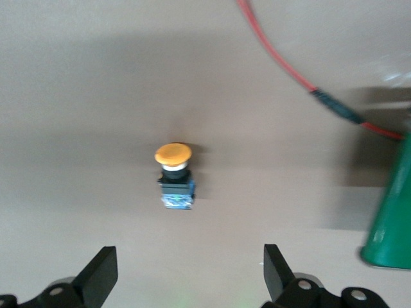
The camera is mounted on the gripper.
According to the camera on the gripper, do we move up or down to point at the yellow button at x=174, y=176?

up

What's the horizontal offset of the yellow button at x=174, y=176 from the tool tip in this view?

26 millimetres left

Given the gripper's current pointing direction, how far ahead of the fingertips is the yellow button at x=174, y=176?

around 119 millimetres

